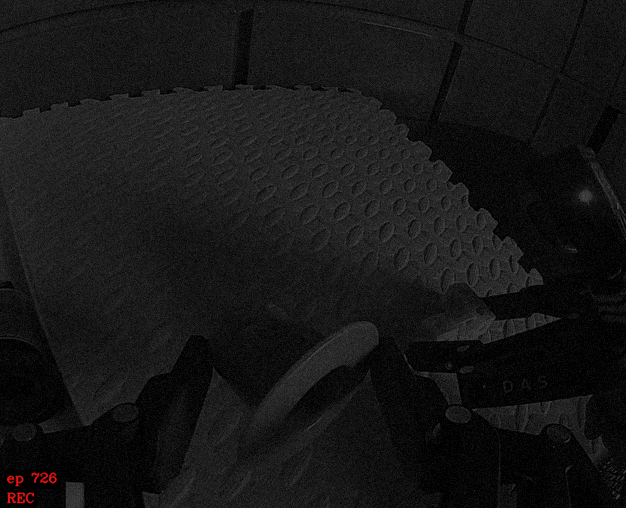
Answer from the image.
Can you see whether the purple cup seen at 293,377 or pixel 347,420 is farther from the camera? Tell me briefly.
Pixel 347,420 is deeper.
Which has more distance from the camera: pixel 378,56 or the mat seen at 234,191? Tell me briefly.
I'd go with pixel 378,56.
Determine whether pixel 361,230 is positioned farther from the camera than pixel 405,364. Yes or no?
Yes.
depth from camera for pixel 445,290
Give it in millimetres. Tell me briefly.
It's roughly 278 mm from the lens.
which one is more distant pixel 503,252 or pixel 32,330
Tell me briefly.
That would be pixel 503,252.
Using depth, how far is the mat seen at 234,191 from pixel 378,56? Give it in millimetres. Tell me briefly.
The distance is about 387 mm.
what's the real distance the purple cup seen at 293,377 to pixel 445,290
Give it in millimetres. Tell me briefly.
That's roughly 224 mm.
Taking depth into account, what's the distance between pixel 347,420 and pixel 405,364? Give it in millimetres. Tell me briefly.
Around 111 mm.
